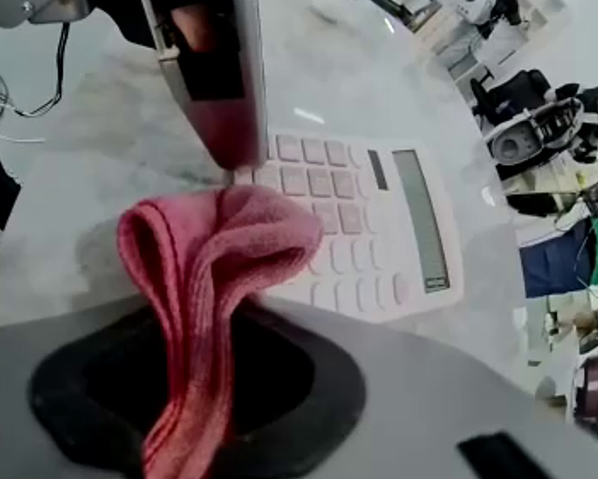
(1) Please tell me whether the point at 261,113 or the point at 387,2 is farther from the camera.
Solution: the point at 387,2
(2) depth from camera for the point at 334,9
Round it.
Solution: 10 inches
(3) What's the camera depth reading for the cloth at 198,294? Round it.
Solution: 3 inches
(4) Estimate how far from the lens the point at 253,311 is. Round it.
Solution: 4 inches
(5) distance from the point at 391,43 to the point at 253,311? Round it.
Solution: 20 inches
(6) Depth comparison between the point at 391,43 and the point at 2,5: which is farther?
Solution: the point at 391,43
(7) What's the depth to the point at 128,258? Round it.
Solution: 3 inches
